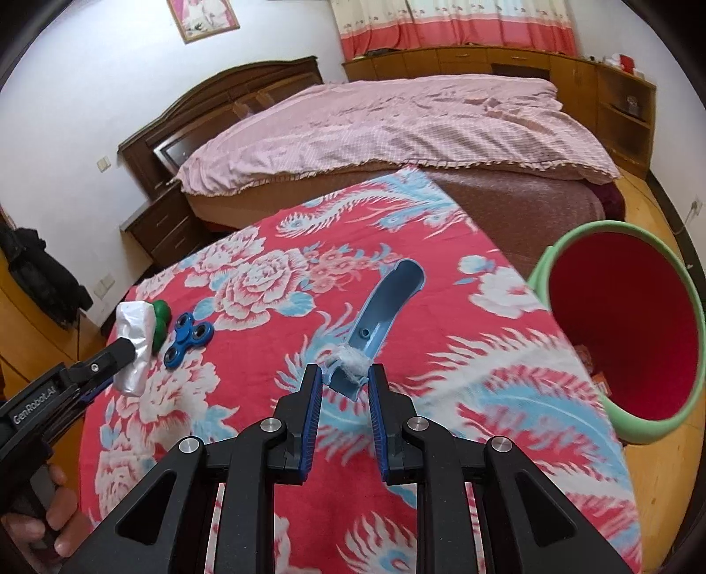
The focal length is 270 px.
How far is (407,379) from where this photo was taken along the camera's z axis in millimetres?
168

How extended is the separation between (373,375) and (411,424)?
1.40 inches

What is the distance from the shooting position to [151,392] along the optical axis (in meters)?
0.227

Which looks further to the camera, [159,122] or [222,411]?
[159,122]

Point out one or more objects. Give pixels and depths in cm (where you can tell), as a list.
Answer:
- green flower-shaped toy (161, 318): 27.9 cm
- bed (397, 128): 62.2 cm
- bin (618, 336)

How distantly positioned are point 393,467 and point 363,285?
18.1 cm

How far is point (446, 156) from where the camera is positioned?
0.532 metres

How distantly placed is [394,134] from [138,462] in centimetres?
82.0

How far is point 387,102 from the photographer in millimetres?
1027

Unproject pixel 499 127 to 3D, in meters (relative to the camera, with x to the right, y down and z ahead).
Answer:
(0.349, -0.401, 0.458)

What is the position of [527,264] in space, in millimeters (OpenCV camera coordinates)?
(420, -88, 534)

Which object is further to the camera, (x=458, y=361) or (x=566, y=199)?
(x=566, y=199)

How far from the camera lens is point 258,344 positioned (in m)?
0.226

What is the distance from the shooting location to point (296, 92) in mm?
1921

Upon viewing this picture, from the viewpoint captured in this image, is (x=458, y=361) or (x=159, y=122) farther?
(x=159, y=122)

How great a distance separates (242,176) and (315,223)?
85.0cm

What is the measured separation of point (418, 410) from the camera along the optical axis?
153 mm

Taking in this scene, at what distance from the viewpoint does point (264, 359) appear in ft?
0.701
